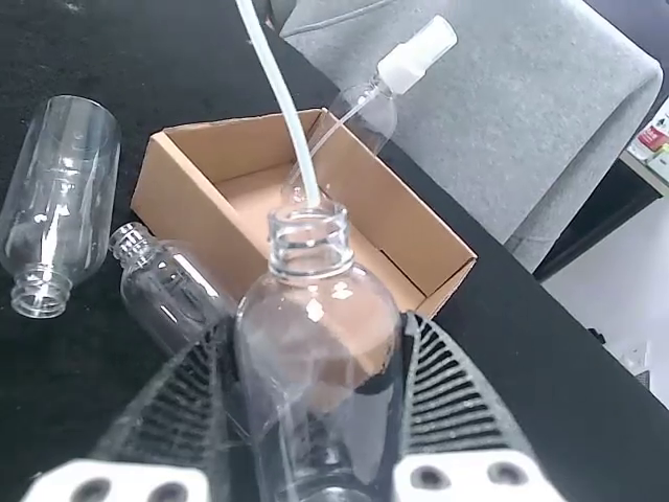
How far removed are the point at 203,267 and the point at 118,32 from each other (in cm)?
23.9

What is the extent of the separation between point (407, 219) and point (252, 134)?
119mm

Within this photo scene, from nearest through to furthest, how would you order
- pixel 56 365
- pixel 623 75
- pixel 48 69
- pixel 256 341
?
pixel 256 341 < pixel 56 365 < pixel 48 69 < pixel 623 75

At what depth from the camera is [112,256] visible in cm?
23.1

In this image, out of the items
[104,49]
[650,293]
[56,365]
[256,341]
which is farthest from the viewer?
[650,293]

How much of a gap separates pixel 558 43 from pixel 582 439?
0.35 m

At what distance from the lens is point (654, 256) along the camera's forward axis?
3.750 feet

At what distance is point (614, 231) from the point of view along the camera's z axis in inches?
47.57

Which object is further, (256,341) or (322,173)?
(322,173)

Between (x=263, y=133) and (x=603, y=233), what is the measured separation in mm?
1180

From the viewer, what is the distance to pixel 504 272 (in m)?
0.42

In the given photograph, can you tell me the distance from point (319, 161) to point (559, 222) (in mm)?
321

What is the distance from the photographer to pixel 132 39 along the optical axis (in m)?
0.36

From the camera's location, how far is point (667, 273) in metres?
1.12

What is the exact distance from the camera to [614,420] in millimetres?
354

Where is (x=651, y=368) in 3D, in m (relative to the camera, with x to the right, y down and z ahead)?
(0.678, 0.260, 0.994)

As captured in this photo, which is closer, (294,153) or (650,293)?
(294,153)

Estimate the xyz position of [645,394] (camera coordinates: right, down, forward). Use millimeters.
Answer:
(267, 127, 399)

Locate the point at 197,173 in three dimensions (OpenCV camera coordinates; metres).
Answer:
(-0.064, -0.035, 0.227)

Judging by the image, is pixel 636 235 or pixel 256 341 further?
pixel 636 235

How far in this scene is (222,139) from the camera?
278 millimetres

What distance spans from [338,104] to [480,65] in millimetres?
254

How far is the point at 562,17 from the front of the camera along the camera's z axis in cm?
44.1
